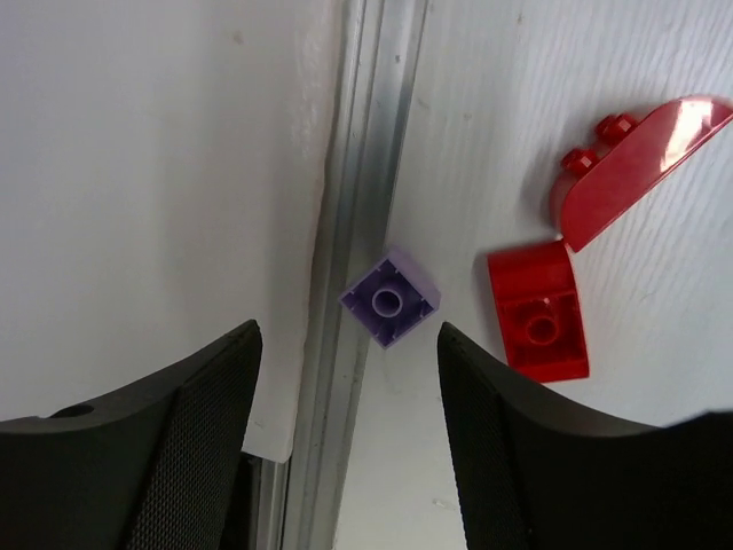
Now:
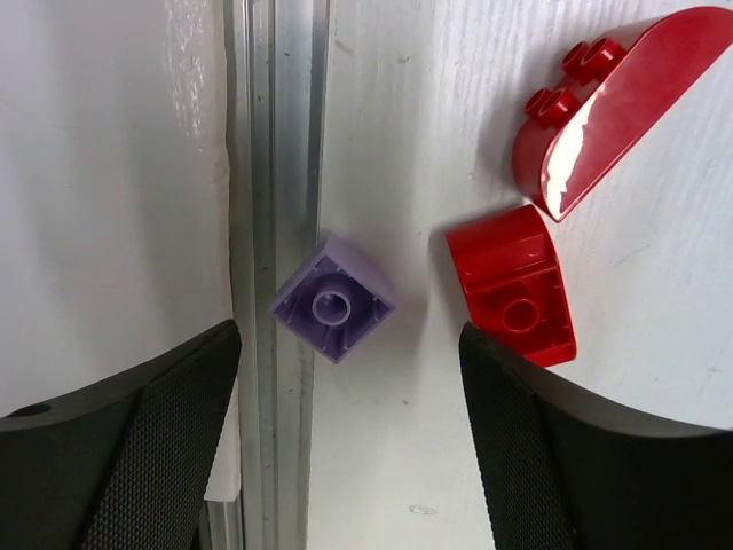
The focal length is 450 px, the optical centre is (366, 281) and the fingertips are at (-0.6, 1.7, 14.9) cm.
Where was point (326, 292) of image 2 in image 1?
[385, 289]
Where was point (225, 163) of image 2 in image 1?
[321, 182]
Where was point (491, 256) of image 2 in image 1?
[521, 276]
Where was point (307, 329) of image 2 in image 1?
[366, 317]
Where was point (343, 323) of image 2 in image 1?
[394, 316]
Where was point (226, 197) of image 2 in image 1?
[318, 208]
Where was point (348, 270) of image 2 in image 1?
[404, 274]
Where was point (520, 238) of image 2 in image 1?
[545, 265]
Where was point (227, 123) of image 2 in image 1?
[327, 152]
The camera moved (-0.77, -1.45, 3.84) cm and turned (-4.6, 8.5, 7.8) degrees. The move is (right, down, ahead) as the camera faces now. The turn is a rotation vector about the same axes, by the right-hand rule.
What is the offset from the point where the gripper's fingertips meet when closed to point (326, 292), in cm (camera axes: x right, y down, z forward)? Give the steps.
Same point in image 1: (385, 289)
Lens distortion: small
With the camera's turn undone = (385, 289) rotated by (4.6, -8.5, -7.8) degrees = (317, 255)
Disparity in y = 255 - 292 = -37 px
Pixels from centre = 255 - 281 = -26 px
Depth = (focal length * move down - pixels from centre * move ahead) / disparity = (450 * (-1.45) - (-26) * 3.84) / (-37) = (-652.5 - (-99.84)) / (-37) = -552.66 / (-37) = 14.9 cm
Right of the camera = (x - centre x) * depth / focal length = (326 - 366) * 14.9 / 450 = -1.3 cm
Down from the camera = (y - centre y) * depth / focal length = (292 - 281) * 14.9 / 450 = 0.4 cm
From the fingertips = (right, down, depth) - fingertips = (-1.3, 0.4, 14.9) - (-0.6, 1.7, 14.9) = (-0.7, -1.3, 0.0) cm
Would the fingertips close on that exact spot? maybe
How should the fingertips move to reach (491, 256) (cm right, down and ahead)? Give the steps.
Same point in image 1: (521, 276)
Lens distortion: small
With the camera's turn undone = (521, 276) rotated by (4.6, -8.5, -7.8) degrees = (446, 225)
Disparity in x = 446 - 491 = -45 px
Pixels from centre = 446 - 366 = 80 px
Depth = (focal length * move right - pixels from centre * move ahead) / disparity = (450 * (-0.77) - 80 * 3.84) / (-45) = (-346.5 - 307.2) / (-45) = -653.7 / (-45) = 14.5 cm
Right of the camera = (x - centre x) * depth / focal length = (491 - 366) * 14.5 / 450 = 4.0 cm
Down from the camera = (y - centre y) * depth / focal length = (256 - 281) * 14.5 / 450 = -0.8 cm
From the fingertips = (right, down, depth) - fingertips = (4.0, -0.8, 14.5) - (-0.6, 1.7, 14.9) = (4.6, -2.5, -0.4) cm
Would the fingertips close on that exact spot? no
